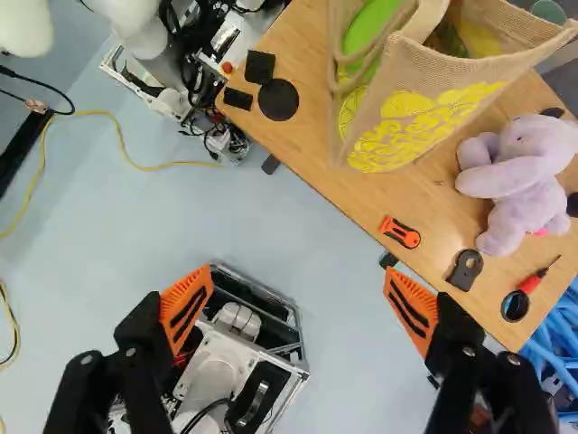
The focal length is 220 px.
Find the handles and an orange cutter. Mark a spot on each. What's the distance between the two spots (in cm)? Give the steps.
Handles: pixel (406, 32), depth ≈ 20.4 cm
Orange cutter: pixel (399, 233), depth ≈ 54.2 cm
Offset across the image ≈ 25.8 cm
Depth offset = 54.2 - 20.4 = 33.8 cm
Distance = sqrt(offset across the image^2 + depth offset^2) = sqrt(25.8^2 + 33.8^2) = 42.5 cm
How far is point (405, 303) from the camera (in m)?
0.146
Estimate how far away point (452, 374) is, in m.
0.094
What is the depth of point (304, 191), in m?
1.214
